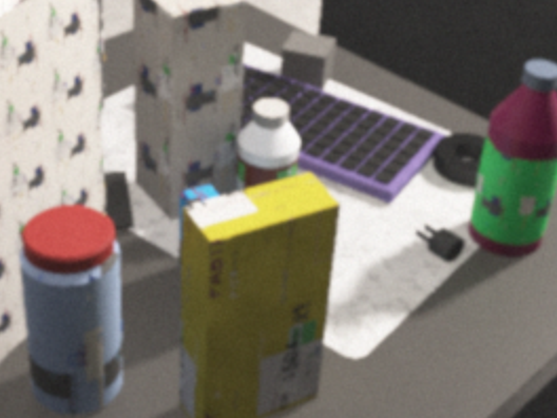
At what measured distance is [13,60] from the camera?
27.07 inches

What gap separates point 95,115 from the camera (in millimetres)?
805

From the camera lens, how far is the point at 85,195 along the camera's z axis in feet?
2.726

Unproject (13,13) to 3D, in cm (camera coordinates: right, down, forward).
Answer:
(-17.0, -12.6, 67.1)

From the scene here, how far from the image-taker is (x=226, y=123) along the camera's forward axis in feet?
3.020

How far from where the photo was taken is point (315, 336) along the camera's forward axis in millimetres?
745

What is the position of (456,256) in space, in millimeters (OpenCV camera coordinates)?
(158, 42, 925)

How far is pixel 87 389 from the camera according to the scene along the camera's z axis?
0.741m

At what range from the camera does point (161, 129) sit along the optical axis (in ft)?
2.971

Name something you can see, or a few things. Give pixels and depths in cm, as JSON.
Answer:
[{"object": "charger", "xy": [442, 243], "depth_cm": 91.4}, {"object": "jar", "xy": [72, 307], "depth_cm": 69.3}, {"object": "bottle", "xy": [266, 146], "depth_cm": 90.3}]

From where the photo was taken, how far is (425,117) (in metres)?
1.122

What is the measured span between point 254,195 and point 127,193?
0.315 metres
